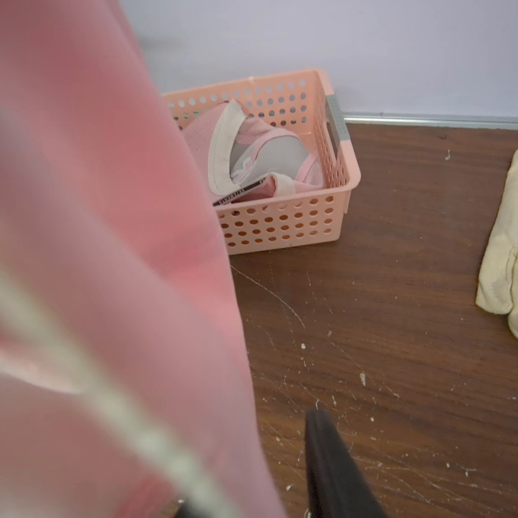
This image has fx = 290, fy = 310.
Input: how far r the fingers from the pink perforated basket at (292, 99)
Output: approximately 15.7 inches
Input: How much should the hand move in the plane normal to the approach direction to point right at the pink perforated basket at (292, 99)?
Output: 1.3 inches right; 3.7 inches up
